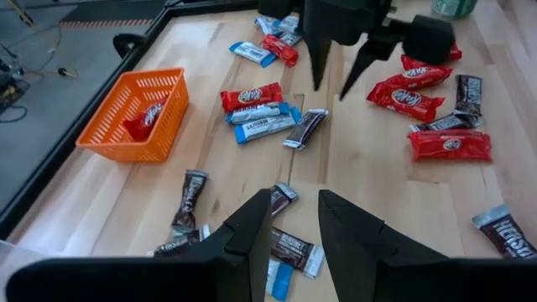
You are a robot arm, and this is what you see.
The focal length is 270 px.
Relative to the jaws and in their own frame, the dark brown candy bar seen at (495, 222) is 20.0 cm right, 9.2 cm down and 11.9 cm forward.
